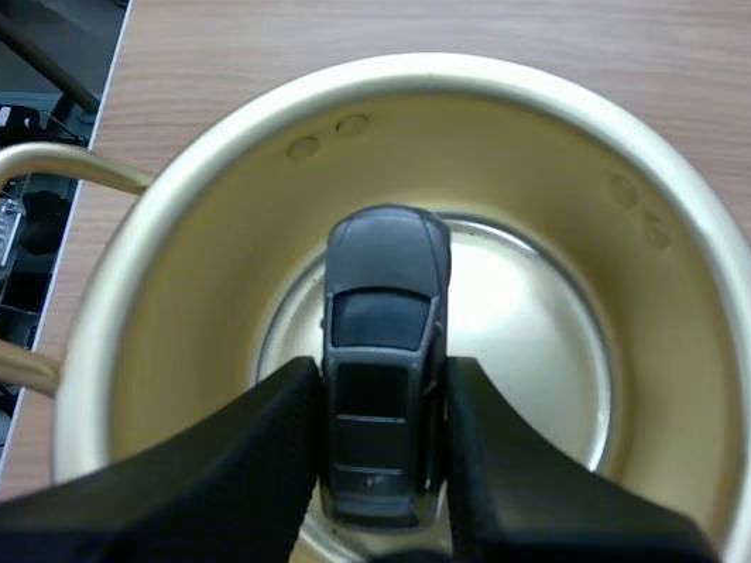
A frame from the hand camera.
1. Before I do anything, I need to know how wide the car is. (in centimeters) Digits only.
2.3
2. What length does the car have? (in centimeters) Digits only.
6.5
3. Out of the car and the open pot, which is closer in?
car
